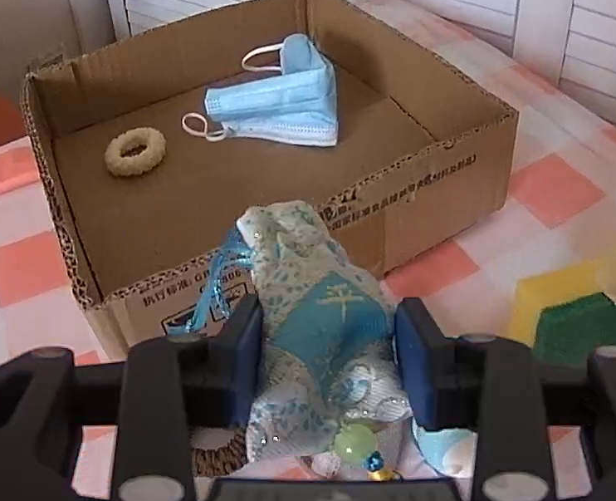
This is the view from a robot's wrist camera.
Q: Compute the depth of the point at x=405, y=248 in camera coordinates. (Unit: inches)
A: about 13.7 inches
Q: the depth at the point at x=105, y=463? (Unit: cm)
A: about 28.7 centimeters
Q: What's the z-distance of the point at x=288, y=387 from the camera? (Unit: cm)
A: about 13.3 centimeters
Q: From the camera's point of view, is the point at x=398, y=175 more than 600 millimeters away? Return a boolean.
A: false
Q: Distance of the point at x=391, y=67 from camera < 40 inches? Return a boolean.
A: true
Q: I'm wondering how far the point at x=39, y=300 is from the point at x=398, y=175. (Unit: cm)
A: about 23.1 centimeters
